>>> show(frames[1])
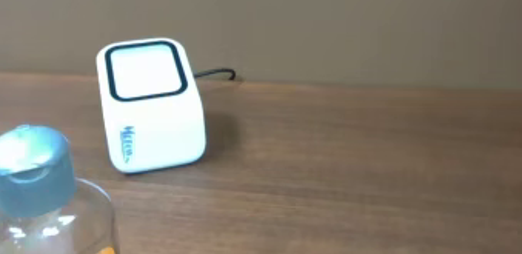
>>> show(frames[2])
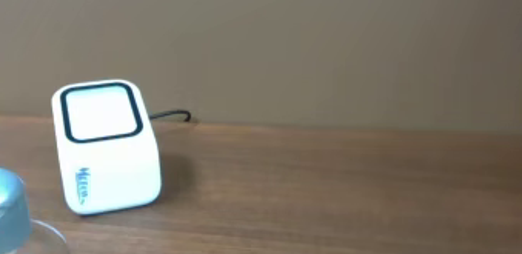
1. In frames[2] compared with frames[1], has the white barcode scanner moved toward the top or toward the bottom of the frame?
toward the bottom
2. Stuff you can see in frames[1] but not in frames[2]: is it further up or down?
down
